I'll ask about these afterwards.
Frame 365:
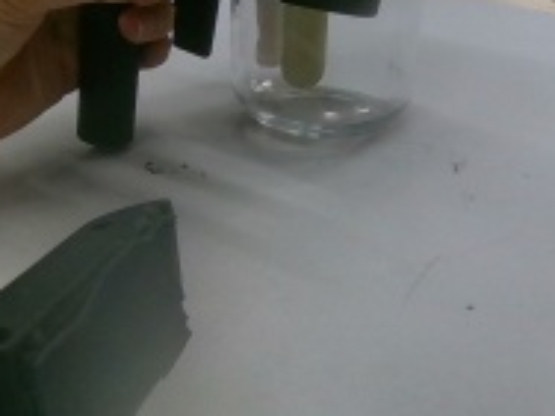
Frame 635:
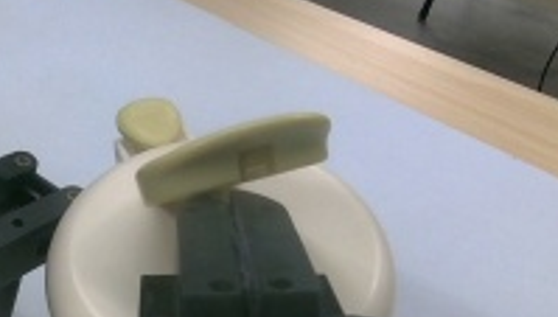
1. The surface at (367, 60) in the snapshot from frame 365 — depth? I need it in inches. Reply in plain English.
The depth of the surface at (367, 60) in the snapshot from frame 365 is 10.7 inches.
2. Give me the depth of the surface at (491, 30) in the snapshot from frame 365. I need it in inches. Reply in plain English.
The surface at (491, 30) in the snapshot from frame 365 appears at a camera distance of 15.8 inches.
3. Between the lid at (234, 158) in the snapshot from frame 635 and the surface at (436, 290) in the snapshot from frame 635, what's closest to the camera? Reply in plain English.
Measured from the camera, the closer of the lid at (234, 158) in the snapshot from frame 635 and the surface at (436, 290) in the snapshot from frame 635 is the lid at (234, 158) in the snapshot from frame 635.
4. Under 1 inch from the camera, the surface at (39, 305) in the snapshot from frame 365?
nope
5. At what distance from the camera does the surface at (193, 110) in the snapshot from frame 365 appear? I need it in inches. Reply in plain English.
The scene depth at the surface at (193, 110) in the snapshot from frame 365 is 13.2 inches.
